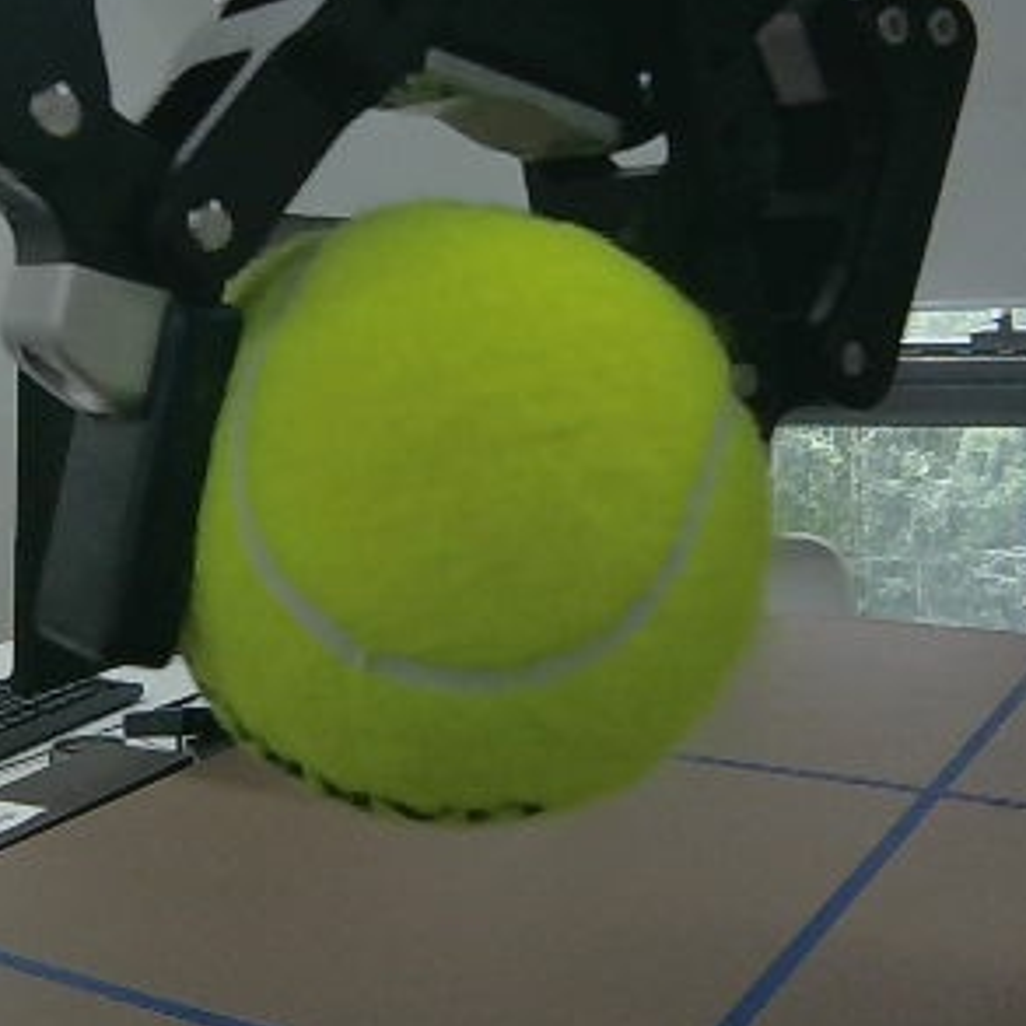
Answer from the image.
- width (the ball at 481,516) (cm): 7.8
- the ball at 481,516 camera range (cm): 21.1
